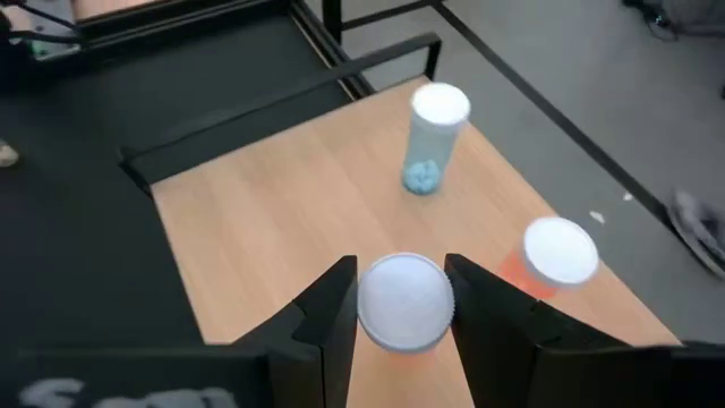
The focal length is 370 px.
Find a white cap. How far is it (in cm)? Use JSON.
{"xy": [403, 289], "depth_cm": 9.8}
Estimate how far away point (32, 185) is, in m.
0.382
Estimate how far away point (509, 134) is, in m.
1.578
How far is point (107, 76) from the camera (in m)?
0.469
